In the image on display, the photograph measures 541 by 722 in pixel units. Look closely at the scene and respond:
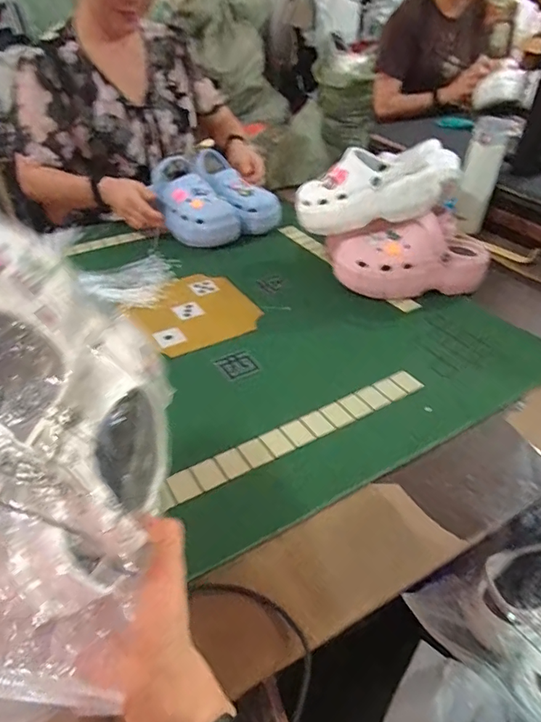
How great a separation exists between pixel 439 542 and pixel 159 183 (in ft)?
3.095

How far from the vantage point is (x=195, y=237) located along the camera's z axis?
102.8 cm

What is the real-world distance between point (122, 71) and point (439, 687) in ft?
4.240

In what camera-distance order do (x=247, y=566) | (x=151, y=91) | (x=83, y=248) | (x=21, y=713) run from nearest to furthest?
(x=21, y=713) → (x=247, y=566) → (x=83, y=248) → (x=151, y=91)

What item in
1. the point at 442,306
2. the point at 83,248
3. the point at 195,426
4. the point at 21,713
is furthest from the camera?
the point at 83,248

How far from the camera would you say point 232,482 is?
54.7 cm

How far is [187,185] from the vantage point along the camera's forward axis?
105.0cm

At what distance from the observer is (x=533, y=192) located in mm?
1073

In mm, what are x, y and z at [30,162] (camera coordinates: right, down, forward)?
(-550, -454, 1090)

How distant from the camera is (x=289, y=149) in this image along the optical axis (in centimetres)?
135.7

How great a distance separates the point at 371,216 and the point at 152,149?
0.630 meters

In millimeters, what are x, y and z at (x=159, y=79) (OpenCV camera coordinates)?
(-276, -701, 1188)

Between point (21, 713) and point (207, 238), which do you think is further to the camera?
point (207, 238)

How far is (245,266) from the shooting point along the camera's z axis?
990 millimetres

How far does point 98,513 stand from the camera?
0.263 m

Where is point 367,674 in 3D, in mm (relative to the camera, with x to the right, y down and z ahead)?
(116, 375, 570)

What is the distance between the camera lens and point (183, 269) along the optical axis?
95.5 cm

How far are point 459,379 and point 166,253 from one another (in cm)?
65.6

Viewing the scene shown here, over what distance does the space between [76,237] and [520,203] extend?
0.988 meters

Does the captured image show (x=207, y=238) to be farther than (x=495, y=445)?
Yes

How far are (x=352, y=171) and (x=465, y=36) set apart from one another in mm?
1351

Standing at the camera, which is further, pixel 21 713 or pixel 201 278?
pixel 201 278

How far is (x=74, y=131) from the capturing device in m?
1.103
